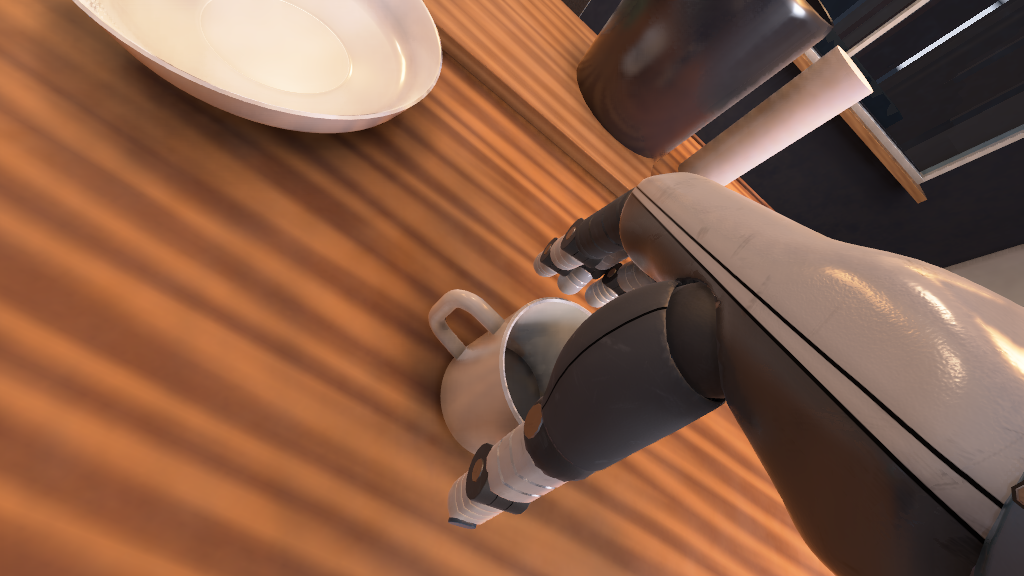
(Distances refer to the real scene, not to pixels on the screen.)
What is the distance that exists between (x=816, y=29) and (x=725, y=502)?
46.9cm

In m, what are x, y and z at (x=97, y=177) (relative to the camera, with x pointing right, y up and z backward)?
(-0.238, 0.063, -0.214)

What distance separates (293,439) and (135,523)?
6.7cm

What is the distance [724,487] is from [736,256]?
384 mm

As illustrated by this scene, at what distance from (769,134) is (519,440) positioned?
0.553 m

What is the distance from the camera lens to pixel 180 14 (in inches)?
10.49

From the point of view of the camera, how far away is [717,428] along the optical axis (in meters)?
0.404

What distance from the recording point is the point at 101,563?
162mm

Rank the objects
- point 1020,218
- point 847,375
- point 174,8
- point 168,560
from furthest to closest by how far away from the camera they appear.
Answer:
point 1020,218
point 174,8
point 168,560
point 847,375

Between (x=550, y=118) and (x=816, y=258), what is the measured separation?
403mm

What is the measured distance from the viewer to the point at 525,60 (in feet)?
1.491

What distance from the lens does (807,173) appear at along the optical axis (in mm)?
2350

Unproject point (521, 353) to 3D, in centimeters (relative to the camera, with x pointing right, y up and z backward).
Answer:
(0.8, -5.3, -30.1)

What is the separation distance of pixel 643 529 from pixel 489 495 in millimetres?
221

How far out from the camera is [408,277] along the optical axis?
0.288 m

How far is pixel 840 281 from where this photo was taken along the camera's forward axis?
0.072 metres

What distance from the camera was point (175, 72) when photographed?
0.204m

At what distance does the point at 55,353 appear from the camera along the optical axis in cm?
17.9

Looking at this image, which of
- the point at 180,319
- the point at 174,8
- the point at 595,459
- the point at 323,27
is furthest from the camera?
the point at 323,27

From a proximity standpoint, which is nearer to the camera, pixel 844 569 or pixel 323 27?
pixel 844 569

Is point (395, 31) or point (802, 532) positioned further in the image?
point (395, 31)

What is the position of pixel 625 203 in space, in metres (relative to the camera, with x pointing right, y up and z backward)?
(0.049, 0.036, -0.160)

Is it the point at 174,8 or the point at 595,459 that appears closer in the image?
the point at 595,459
